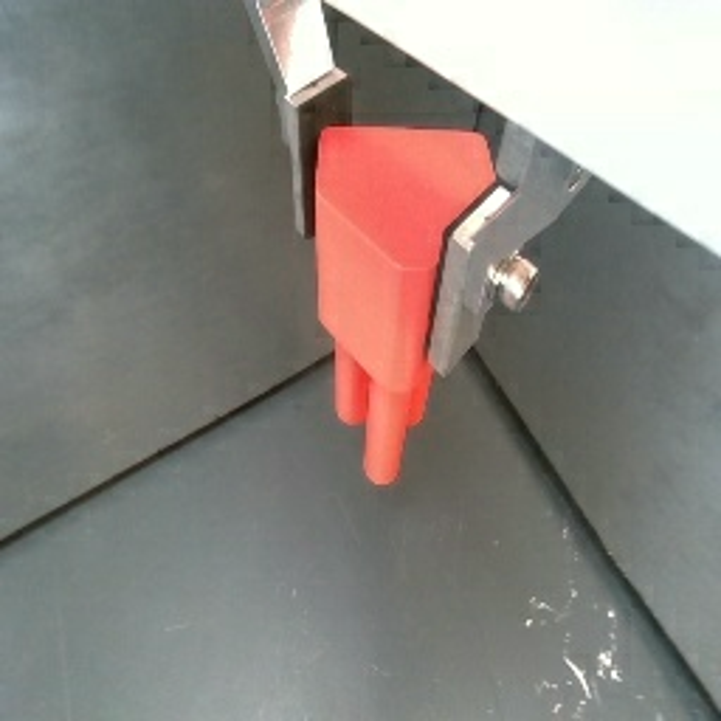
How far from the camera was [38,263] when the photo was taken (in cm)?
21.8

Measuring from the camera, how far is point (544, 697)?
198mm

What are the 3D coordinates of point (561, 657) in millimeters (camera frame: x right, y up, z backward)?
(98, -103, -205)

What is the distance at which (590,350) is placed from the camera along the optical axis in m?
0.233

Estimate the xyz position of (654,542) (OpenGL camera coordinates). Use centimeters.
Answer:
(14.2, -6.3, -20.5)

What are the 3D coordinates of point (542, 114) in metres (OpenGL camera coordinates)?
(0.030, 0.030, -0.070)

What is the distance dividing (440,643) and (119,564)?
166 millimetres

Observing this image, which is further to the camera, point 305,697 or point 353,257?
point 305,697

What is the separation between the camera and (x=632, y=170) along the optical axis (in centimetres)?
6.4

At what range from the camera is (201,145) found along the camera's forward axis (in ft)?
0.778

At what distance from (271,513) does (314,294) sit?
99 mm

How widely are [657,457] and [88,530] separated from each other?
0.291 m

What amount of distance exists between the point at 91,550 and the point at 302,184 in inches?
7.43

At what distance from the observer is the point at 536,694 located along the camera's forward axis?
0.650 feet

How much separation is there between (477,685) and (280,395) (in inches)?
6.22

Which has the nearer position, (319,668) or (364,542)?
(319,668)

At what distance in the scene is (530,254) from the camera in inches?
10.24

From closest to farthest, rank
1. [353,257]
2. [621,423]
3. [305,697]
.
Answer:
[353,257], [305,697], [621,423]

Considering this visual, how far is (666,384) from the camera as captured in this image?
0.210 meters

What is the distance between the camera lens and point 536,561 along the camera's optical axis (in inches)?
8.88

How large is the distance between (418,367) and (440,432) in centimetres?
12.8

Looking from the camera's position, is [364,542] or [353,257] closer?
[353,257]

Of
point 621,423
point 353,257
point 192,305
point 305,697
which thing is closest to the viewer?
point 353,257
